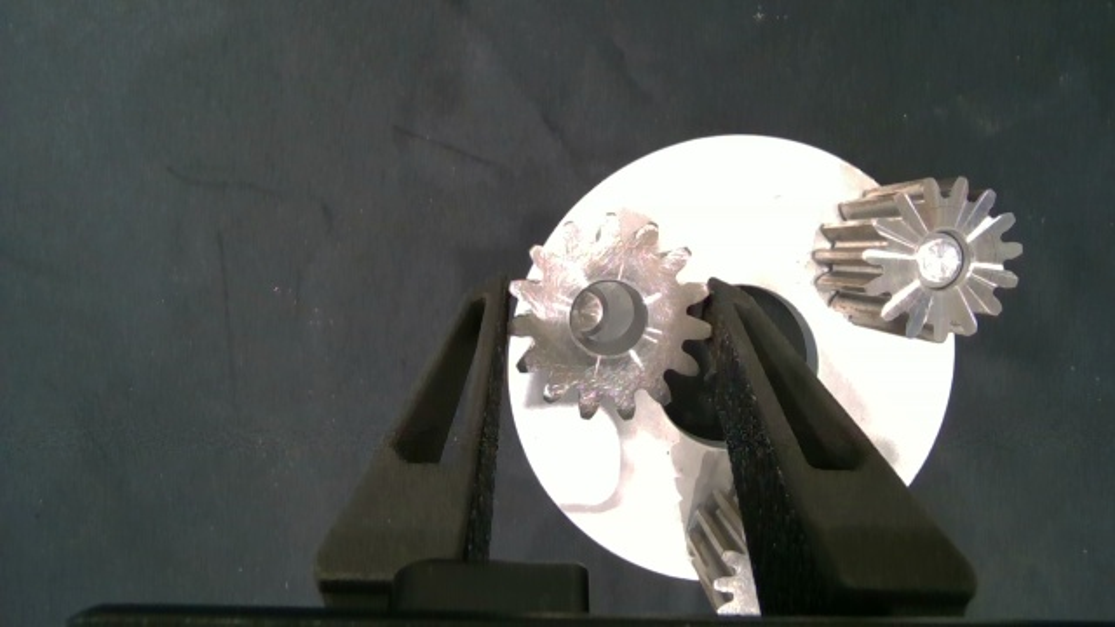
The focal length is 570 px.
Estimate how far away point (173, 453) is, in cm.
17.3
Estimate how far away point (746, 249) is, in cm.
16.8
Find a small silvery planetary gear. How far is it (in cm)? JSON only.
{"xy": [610, 324], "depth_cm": 11.5}
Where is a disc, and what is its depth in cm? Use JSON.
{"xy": [737, 192], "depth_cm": 16.6}
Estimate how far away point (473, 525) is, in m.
0.071
